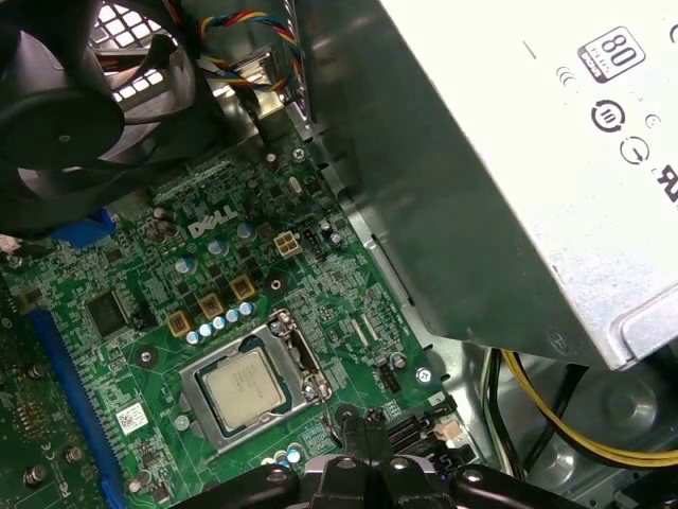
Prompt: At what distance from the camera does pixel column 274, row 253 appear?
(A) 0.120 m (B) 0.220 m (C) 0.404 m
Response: B

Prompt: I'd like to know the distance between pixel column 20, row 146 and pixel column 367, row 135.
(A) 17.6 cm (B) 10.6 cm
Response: B

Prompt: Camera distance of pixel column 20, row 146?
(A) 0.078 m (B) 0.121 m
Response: B

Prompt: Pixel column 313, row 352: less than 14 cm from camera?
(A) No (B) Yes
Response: A

